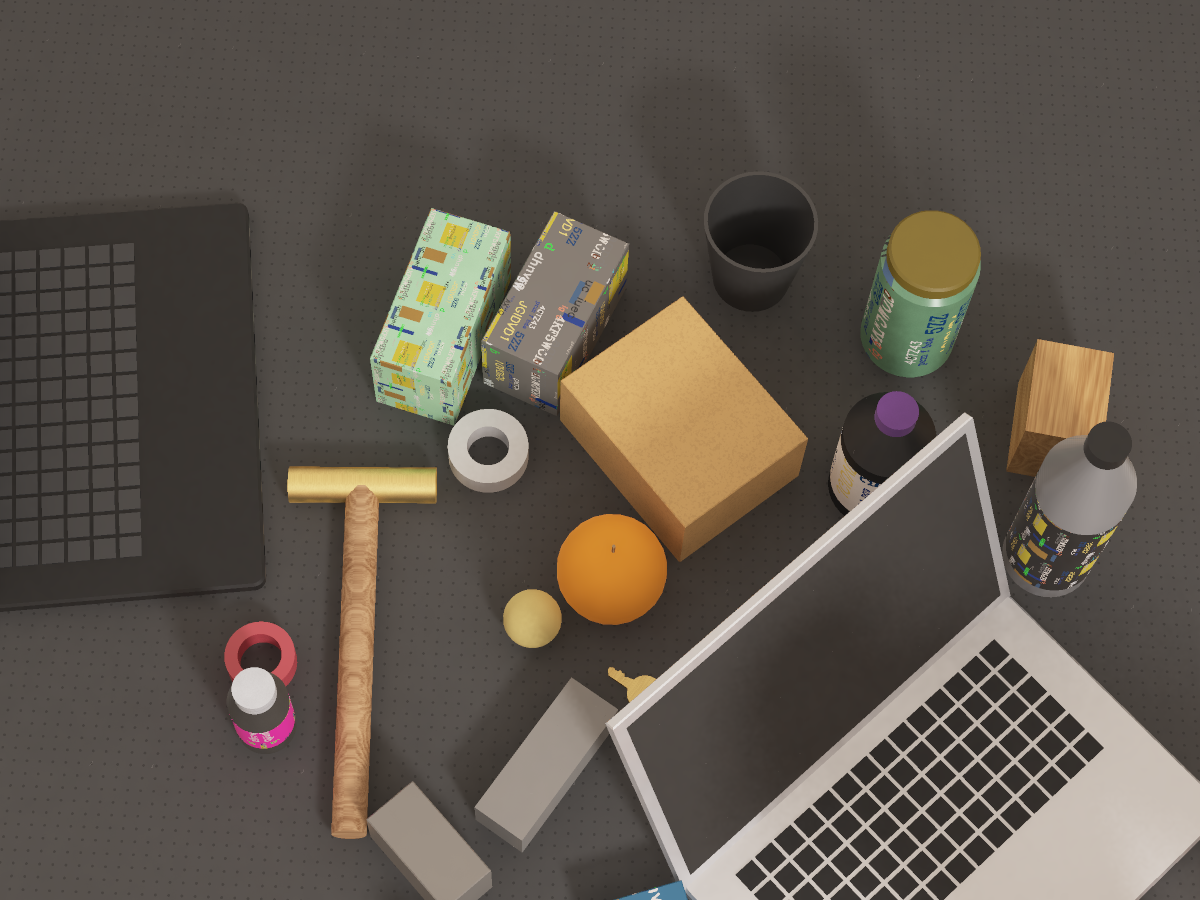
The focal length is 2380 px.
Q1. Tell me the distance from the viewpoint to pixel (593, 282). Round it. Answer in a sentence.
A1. Relative to the camera, pixel (593, 282) sits at a depth of 6 ft.

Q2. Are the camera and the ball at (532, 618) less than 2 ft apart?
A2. No

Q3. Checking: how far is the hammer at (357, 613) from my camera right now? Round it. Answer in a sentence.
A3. In camera coordinates, the hammer at (357, 613) has a depth of 6 ft.

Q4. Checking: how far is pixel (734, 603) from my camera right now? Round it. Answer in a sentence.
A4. From the viewpoint of this photo, pixel (734, 603) is 6 ft away.

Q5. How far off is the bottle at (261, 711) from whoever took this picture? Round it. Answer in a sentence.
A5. From the viewpoint of this photo, the bottle at (261, 711) is 5 ft away.

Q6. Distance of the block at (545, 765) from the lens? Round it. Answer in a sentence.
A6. The picture puts the block at (545, 765) at a depth of 6 ft.

